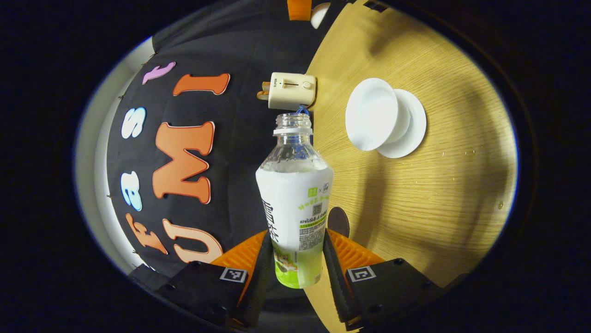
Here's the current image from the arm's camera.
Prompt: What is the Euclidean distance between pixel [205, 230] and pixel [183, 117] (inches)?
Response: 23.2in

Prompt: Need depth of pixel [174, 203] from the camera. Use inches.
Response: 19.2in

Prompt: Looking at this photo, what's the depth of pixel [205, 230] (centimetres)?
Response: 52.0cm

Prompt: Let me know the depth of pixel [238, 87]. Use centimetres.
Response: 51.2cm

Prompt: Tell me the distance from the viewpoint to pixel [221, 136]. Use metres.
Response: 0.548m

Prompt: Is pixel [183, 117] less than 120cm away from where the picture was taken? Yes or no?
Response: yes

